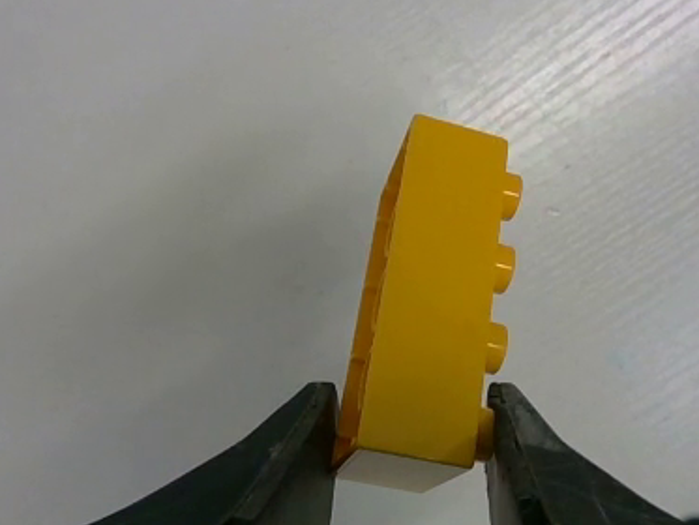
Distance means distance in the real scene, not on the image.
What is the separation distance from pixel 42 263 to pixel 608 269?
0.615 ft

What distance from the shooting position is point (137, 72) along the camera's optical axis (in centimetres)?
24.3

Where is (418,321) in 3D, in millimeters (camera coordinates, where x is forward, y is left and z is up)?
(119, -11, -10)

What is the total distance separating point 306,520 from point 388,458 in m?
0.02

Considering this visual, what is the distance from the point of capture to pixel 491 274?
0.12 meters

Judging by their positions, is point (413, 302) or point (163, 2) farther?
point (163, 2)

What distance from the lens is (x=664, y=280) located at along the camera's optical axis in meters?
0.24

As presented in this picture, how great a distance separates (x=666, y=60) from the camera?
0.23 m

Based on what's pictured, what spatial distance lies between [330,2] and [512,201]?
130 millimetres

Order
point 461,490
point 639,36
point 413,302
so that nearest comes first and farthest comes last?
point 413,302, point 639,36, point 461,490

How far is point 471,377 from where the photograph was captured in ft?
0.38

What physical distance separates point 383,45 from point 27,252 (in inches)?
5.25

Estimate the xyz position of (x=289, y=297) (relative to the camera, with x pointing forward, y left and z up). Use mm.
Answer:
(248, 19, -12)

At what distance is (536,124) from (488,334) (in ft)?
0.45

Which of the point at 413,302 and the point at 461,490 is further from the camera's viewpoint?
the point at 461,490

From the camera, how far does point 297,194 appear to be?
244mm

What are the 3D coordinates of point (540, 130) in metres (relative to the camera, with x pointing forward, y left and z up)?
(0.236, -0.062, 0.043)

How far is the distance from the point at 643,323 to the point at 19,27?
0.22 meters

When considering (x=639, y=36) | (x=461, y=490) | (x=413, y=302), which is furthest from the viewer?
(x=461, y=490)

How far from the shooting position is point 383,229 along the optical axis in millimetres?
146

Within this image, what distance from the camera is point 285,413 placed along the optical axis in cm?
12.6

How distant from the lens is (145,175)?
24.7 centimetres
